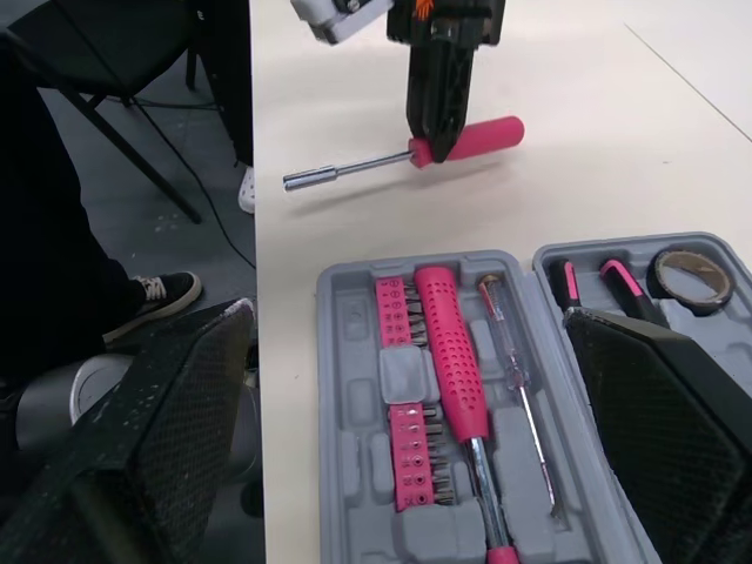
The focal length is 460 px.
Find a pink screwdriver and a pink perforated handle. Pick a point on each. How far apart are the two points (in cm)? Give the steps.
Pink screwdriver: at (499, 134), depth ~ 32.2 cm
Pink perforated handle: at (463, 398), depth ~ 21.9 cm
Gap across the image ~ 16.6 cm
Depth gap = 32.2 - 21.9 = 10.3 cm
Straight-line distance = sqrt(gap across the image**2 + depth gap**2) = sqrt(16.6**2 + 10.3**2) = 19.5 cm
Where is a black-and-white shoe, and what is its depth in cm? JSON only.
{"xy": [170, 293], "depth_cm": 108.6}
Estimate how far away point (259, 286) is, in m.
0.289
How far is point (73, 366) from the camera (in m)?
0.320
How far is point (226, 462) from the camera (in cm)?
8.2
